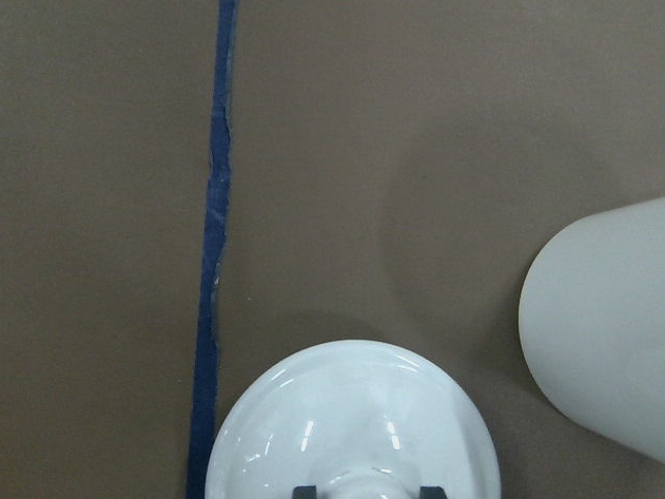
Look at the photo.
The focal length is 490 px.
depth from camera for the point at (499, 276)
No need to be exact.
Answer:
21 cm
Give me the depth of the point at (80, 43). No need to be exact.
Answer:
21 cm
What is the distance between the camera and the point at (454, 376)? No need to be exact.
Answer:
21 cm
